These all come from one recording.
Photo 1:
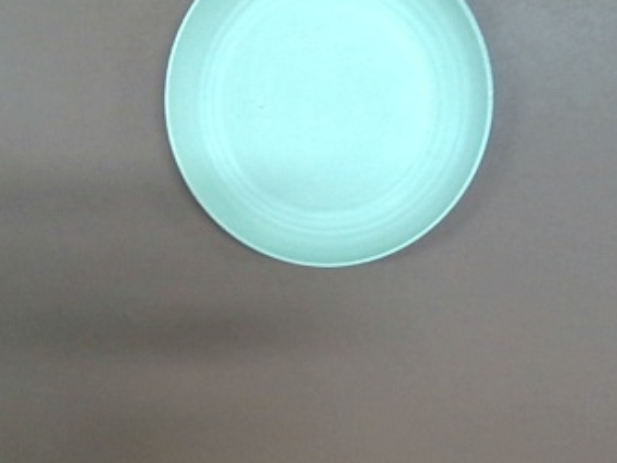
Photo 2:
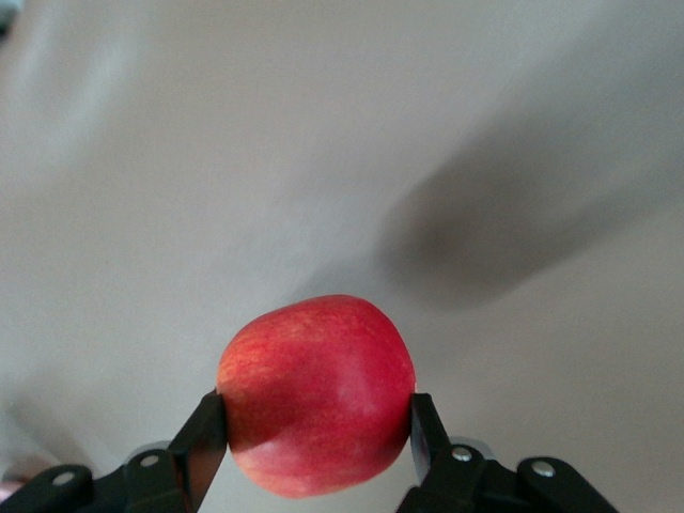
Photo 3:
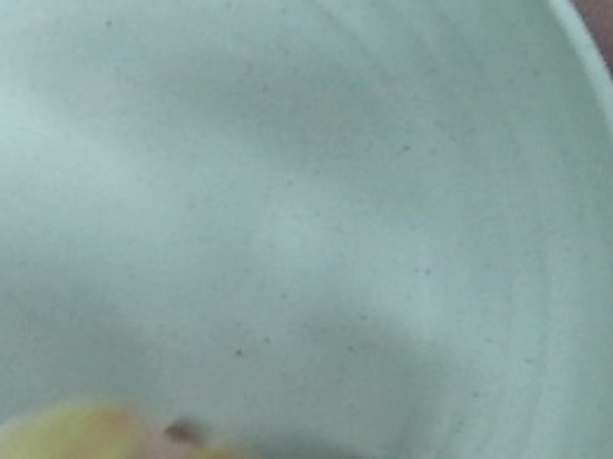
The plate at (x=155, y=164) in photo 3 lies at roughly 7.8 in from the camera.
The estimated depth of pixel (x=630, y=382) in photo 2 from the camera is 9.0 in.
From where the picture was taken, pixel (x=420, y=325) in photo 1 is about 21.5 in away.
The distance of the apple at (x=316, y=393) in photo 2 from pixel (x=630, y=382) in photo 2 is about 7.6 in.
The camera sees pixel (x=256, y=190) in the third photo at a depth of 7.6 in.
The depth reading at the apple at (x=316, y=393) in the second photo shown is 5.4 in.
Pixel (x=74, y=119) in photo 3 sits 7.8 in from the camera.
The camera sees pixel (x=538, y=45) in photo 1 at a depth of 19.9 in.
